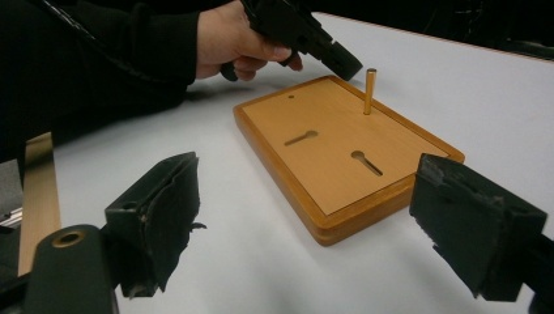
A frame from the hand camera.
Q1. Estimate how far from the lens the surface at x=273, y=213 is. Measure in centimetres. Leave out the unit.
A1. 20.6

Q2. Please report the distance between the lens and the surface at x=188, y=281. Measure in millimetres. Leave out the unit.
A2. 174

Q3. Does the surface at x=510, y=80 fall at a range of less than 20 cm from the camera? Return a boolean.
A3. False

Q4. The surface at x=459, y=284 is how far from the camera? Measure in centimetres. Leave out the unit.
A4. 15.4

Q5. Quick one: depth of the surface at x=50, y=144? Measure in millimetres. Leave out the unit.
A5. 351

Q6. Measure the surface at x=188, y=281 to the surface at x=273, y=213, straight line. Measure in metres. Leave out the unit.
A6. 0.071

